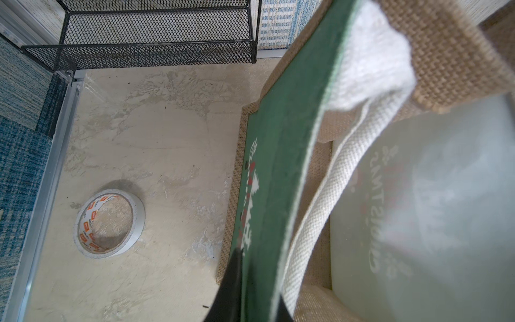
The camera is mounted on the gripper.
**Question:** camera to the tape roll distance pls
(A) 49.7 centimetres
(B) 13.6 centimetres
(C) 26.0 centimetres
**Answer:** C

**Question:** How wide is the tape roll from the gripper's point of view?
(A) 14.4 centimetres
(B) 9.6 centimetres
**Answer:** B

